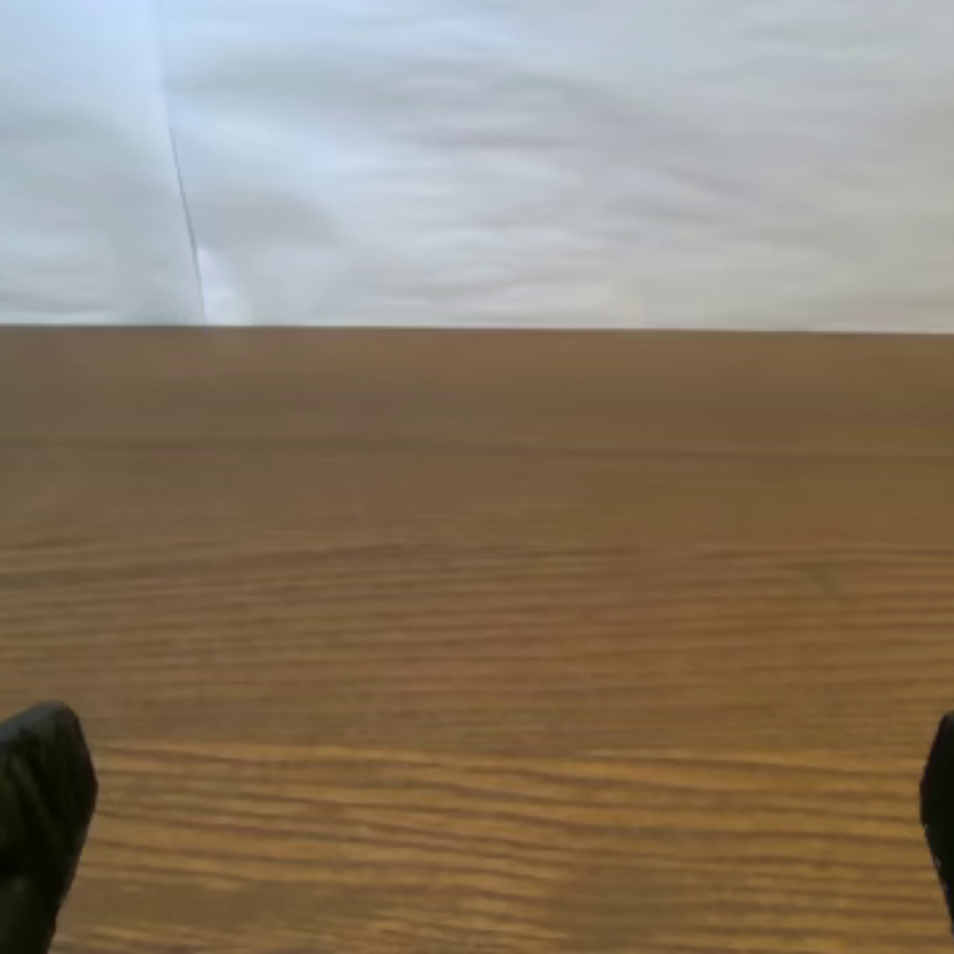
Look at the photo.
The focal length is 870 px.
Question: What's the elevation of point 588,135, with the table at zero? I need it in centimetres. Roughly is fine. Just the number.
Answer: 14

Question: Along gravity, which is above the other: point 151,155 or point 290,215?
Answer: point 151,155

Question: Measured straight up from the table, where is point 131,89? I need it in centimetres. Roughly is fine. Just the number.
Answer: 16

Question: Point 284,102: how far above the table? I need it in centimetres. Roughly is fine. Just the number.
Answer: 15

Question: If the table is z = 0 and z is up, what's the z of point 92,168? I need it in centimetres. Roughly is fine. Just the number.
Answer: 11

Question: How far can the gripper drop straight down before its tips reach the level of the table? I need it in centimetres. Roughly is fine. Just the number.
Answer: 17

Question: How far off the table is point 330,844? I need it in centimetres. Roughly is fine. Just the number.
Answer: 0

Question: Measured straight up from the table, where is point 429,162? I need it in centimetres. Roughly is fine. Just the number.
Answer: 12

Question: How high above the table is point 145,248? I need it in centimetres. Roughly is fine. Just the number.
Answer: 6

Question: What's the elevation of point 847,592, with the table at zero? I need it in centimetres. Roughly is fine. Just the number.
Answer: 0

